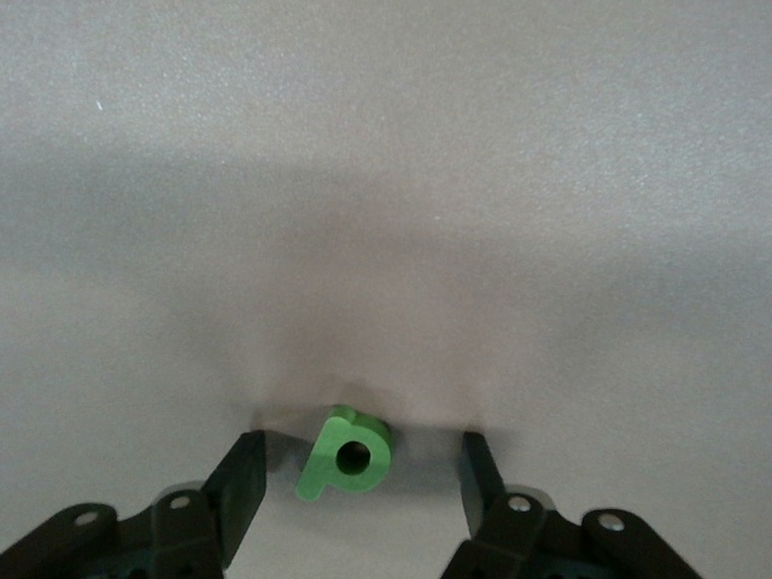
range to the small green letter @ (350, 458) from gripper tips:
0.7 in
